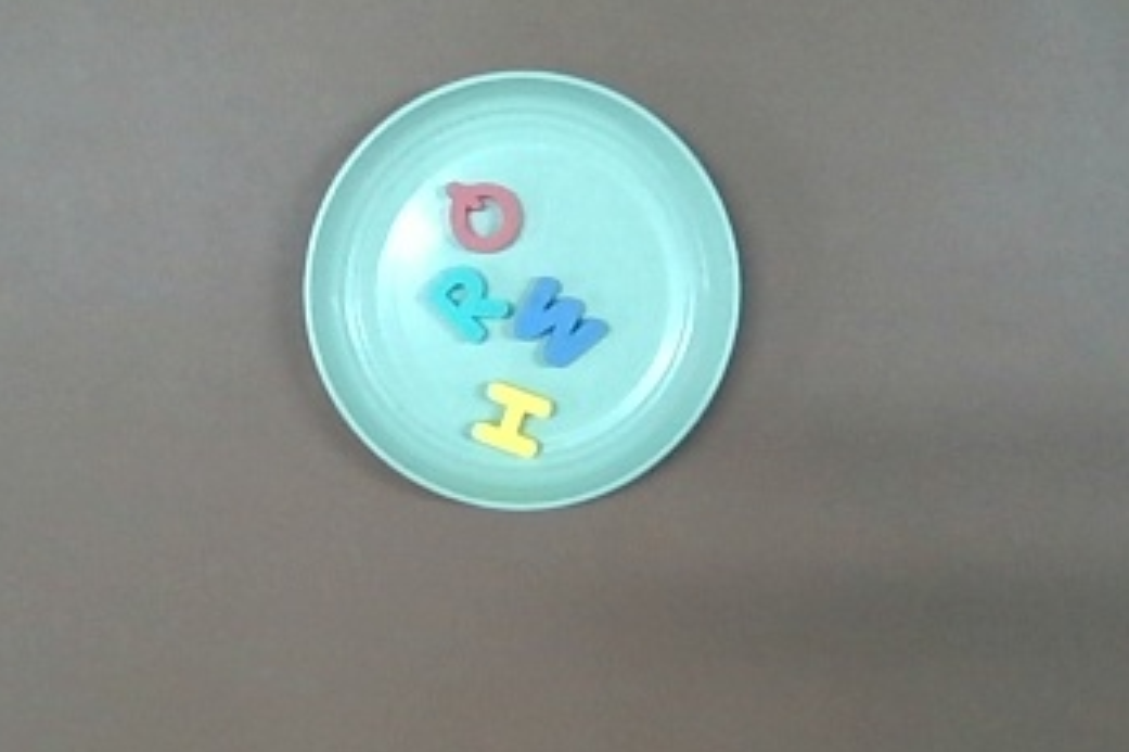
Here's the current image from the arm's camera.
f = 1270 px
Is the mint green plate's width under 5.2 inches?
1) No 2) Yes
=> 1
What depth would a depth sensor at the camera report for the mint green plate?
1) 23 inches 2) 42 inches
=> 1
